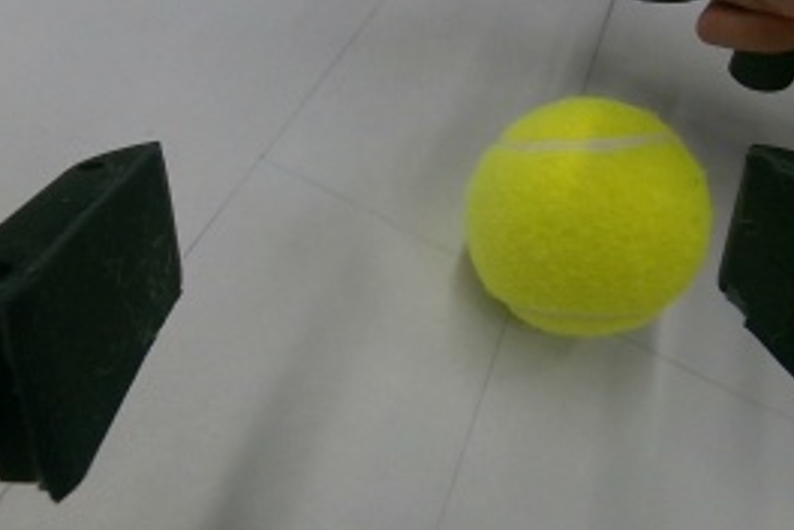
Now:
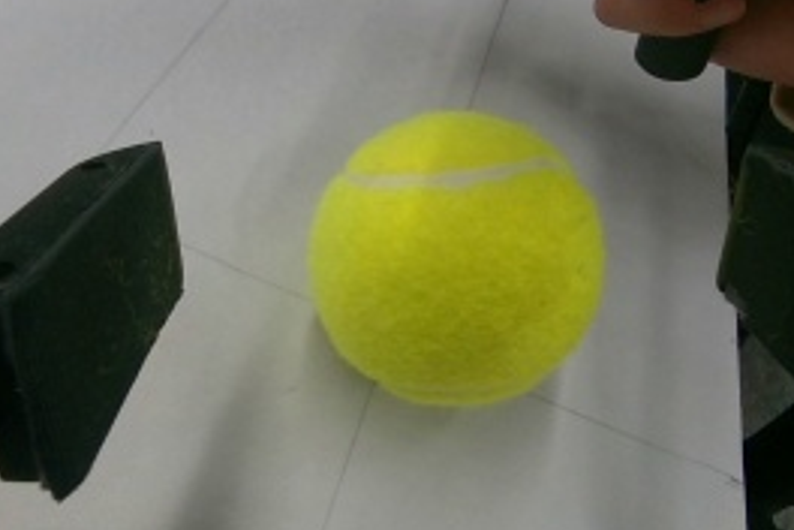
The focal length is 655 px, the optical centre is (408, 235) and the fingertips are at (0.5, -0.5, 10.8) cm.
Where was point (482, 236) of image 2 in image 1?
[621, 187]
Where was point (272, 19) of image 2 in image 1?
[412, 28]
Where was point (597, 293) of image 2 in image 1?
[705, 241]
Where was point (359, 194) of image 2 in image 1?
[517, 156]
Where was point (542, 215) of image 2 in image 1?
[668, 174]
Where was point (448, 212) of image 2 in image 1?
[595, 168]
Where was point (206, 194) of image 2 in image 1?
[367, 165]
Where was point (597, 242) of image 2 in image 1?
[707, 201]
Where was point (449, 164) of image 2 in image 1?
[594, 133]
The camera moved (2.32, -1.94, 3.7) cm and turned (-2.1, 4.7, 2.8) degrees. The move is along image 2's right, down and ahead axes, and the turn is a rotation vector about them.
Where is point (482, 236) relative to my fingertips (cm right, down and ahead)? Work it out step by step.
Match in image 1: (621, 187)
Lens distortion: small
Without the rotation = (621, 187) rotated by (2.1, -4.7, -2.8) degrees = (561, 155)
Shift in y = 155 - 236 = -81 px
Pixels from centre = 155 - 235 = -80 px
Depth = (focal length * move down - pixels from centre * move ahead) / shift = (655 * (-1.94) - (-80) * 3.7) / (-81) = (-1270.7 - (-296)) / (-81) = -974.7 / (-81) = 12.0 cm
Right of the camera = (x - centre x) * depth / focal length = (482 - 408) * 12.0 / 655 = 1.4 cm
Down from the camera = (y - centre y) * depth / focal length = (236 - 235) * 12.0 / 655 = 0.0 cm
Offset = (right, down, depth) - fingertips = (1.4, 0.0, 12.0) - (0.5, -0.5, 10.8) = (0.9, 0.5, 1.2) cm
Between the fingers? maybe
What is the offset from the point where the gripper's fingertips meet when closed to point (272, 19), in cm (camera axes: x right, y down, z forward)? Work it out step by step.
Match in image 1: (412, 28)
Lens distortion: small
Without the rotation = (412, 28) rotated by (2.1, -4.7, -2.8) degrees = (347, 2)
Shift in x = 347 - 272 = 75 px
Pixels from centre = 347 - 408 = -61 px
Depth = (focal length * move right - pixels from centre * move ahead) / shift = (655 * 2.32 - (-61) * 3.7) / 75 = (1519.6 - (-225.7)) / 75 = 1745.3 / 75 = 23.3 cm
Right of the camera = (x - centre x) * depth / focal length = (272 - 408) * 23.3 / 655 = -4.8 cm
Down from the camera = (y - centre y) * depth / focal length = (19 - 235) * 23.3 / 655 = -7.7 cm
Offset = (right, down, depth) - fingertips = (-4.8, -7.7, 23.3) - (0.5, -0.5, 10.8) = (-5.3, -7.2, 12.5) cm
Between the fingers? no
